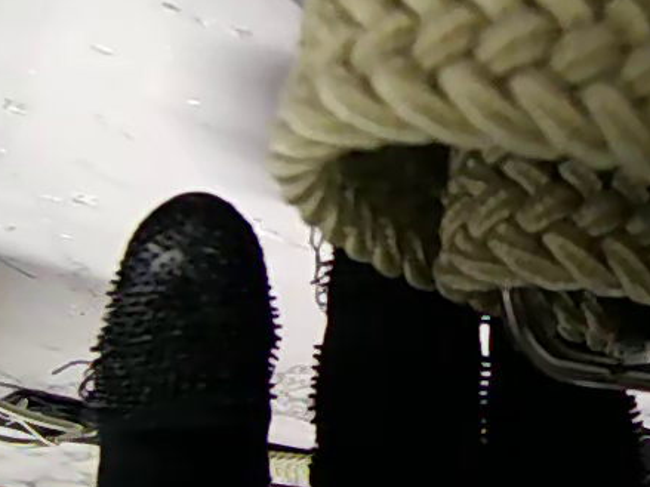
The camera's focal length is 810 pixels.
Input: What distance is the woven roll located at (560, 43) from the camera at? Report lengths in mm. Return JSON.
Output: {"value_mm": 64}
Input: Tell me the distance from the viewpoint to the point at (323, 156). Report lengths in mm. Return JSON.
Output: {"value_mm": 87}
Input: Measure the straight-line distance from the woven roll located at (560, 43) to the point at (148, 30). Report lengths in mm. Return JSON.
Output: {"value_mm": 64}
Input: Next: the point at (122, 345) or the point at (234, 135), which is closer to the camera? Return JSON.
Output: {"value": "point at (122, 345)"}
